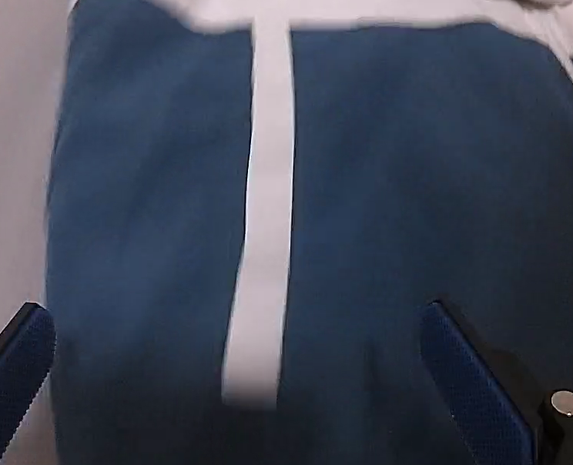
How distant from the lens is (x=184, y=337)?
14.7 cm

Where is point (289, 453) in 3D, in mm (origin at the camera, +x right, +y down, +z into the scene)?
(2, 69, 137)

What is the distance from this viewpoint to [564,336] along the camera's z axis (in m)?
0.155

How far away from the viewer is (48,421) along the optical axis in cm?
13.6

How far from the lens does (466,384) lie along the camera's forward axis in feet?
0.306

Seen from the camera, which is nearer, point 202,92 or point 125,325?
point 125,325

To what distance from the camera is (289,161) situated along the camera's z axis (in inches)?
7.10

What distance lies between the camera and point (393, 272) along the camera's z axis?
0.165 meters

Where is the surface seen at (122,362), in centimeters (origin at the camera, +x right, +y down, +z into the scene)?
(-5.1, 4.2, 14.0)

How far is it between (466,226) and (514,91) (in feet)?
0.279

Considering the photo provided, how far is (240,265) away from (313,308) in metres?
0.028

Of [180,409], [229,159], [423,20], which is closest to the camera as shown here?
[180,409]

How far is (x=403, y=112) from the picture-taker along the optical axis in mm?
196

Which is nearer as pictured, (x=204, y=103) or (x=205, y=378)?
(x=205, y=378)

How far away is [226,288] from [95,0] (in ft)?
0.489

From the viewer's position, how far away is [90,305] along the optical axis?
0.475ft

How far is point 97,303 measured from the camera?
0.145m

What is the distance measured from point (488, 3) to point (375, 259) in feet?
0.622

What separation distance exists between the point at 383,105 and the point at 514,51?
95 mm

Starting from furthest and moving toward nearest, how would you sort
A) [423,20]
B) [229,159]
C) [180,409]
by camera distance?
[423,20]
[229,159]
[180,409]

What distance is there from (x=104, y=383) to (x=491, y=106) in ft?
0.643

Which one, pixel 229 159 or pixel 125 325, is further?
pixel 229 159

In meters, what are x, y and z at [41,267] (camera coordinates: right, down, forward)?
(-0.090, 0.015, 0.159)
